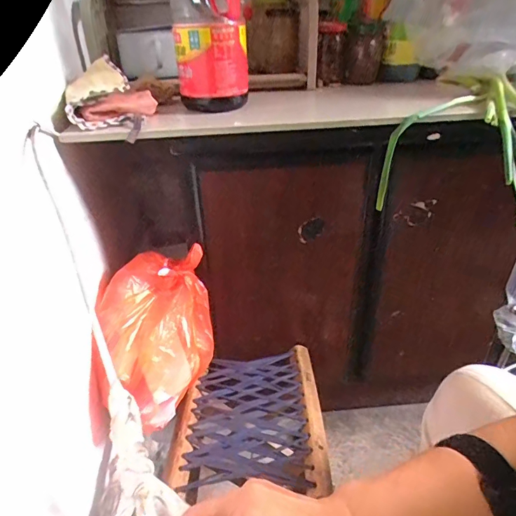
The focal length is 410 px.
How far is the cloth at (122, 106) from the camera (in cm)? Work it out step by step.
Endpoints: (78, 109), (157, 101)
Physical size ≈ 11.8 cm
Size in the image = √((157 - 78)² + (109 - 101)²) = 79 px
Distance = focal length × physical size / size in the image = 410 × 11.8 / 79 = 61.2 cm
